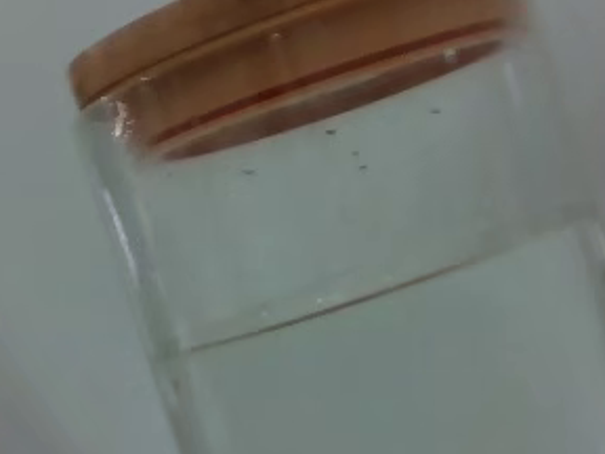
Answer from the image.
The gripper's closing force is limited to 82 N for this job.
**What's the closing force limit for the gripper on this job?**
82 N

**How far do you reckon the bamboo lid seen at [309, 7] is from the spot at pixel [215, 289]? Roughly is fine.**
Around 8cm, point to point.

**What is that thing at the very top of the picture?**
It is a brownish-orange lid that looks like wood.

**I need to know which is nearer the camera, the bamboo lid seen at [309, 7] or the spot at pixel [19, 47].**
The bamboo lid seen at [309, 7].

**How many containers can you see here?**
There is one container.

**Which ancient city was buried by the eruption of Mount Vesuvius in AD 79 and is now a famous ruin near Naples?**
It was Pompeii.

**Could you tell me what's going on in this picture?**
It is a slightly blurry close-up of a tilted clear container with a brownish-orange lid, set against a plain pale background, with a few small dark specks visible.

